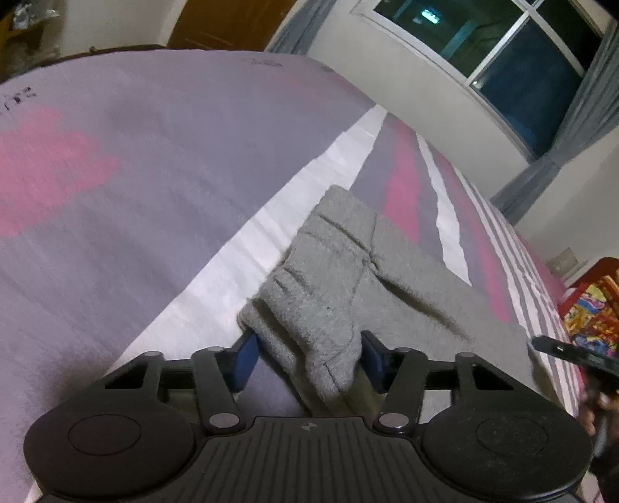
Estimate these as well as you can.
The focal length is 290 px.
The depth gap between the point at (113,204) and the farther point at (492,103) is 134.0 centimetres.
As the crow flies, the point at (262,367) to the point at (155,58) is 41.9 centimetres.
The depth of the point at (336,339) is 12.8 centimetres.
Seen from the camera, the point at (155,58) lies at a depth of 28.2 centimetres.
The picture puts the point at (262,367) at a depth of 12.7 centimetres.
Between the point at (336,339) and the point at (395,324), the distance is 4.9 centimetres.
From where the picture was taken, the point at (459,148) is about 170.7 centimetres away.
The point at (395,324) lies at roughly 16.0 centimetres from the camera.
